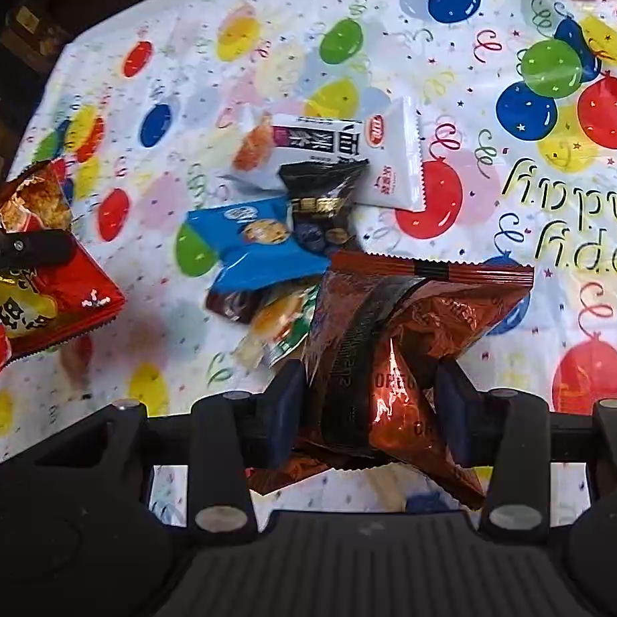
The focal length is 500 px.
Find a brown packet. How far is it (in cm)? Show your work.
Location: (387, 317)
Edges: (386, 455), (431, 262)
Size in pixels = √((431 - 386)² + (455 - 262)²) = 198 px
Real size ≈ 5.1 cm
Distance = focal length × real size / size in pixels = 500 × 5.1 / 198 = 12.9 cm
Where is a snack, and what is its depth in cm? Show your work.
Location: (320, 190)
Edges: (323, 163), (326, 256)
Size in pixels = √((326 - 323)² + (256 - 163)²) = 93 px
Real size ≈ 5.6 cm
Distance = focal length × real size / size in pixels = 500 × 5.6 / 93 = 30.1 cm
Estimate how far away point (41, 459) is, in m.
0.063
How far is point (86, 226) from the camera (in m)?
0.395
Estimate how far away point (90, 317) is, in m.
0.239
